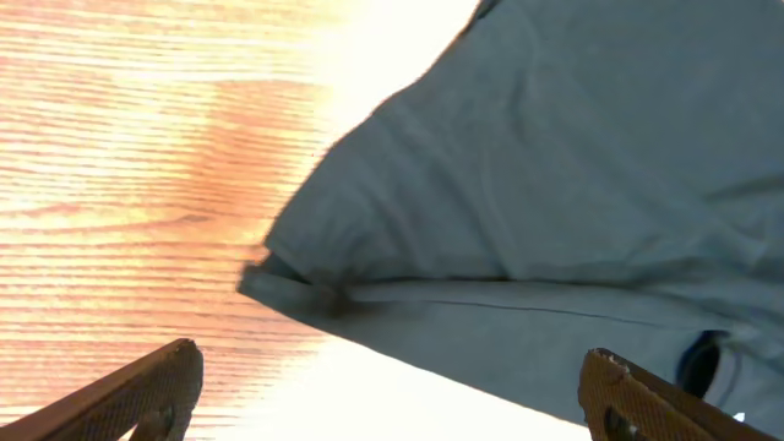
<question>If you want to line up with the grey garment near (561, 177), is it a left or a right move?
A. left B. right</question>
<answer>B</answer>
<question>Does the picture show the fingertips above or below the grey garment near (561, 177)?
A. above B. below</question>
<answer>B</answer>
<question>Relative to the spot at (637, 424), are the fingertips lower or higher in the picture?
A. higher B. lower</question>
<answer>A</answer>
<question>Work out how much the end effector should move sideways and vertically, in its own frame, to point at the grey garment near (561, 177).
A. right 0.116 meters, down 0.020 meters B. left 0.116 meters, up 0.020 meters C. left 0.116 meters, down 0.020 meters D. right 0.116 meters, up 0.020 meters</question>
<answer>A</answer>
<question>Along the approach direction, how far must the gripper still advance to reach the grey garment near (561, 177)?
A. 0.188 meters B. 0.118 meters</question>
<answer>A</answer>
